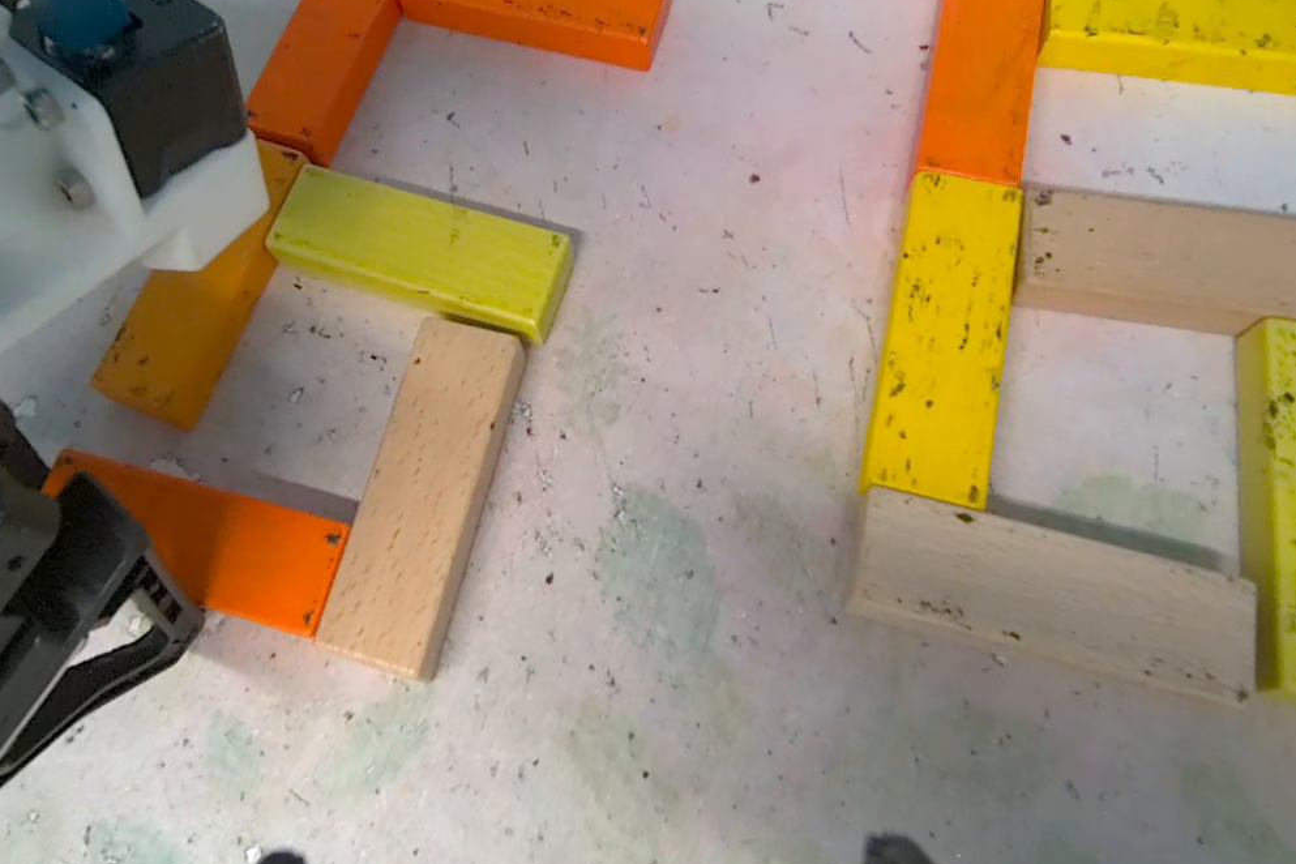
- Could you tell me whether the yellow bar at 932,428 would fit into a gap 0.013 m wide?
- no
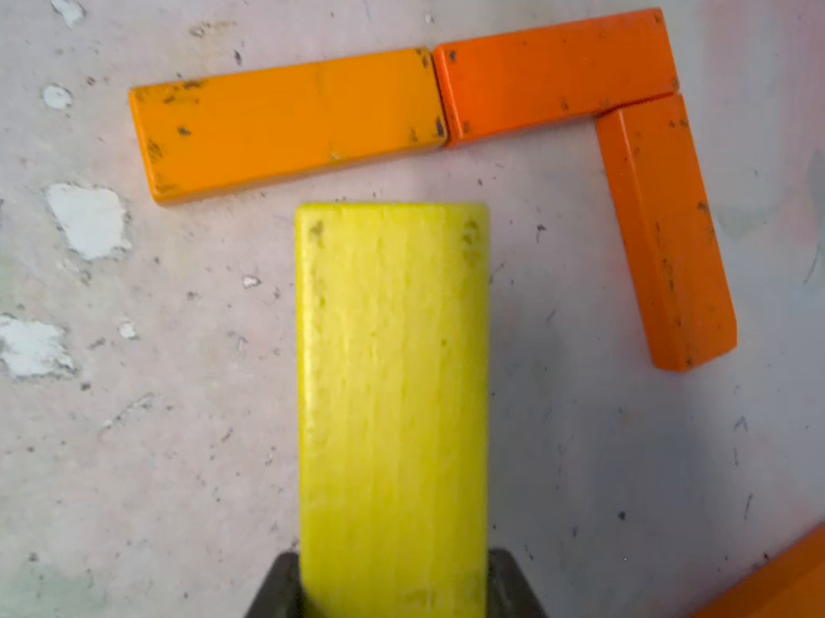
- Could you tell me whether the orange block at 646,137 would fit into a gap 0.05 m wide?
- yes
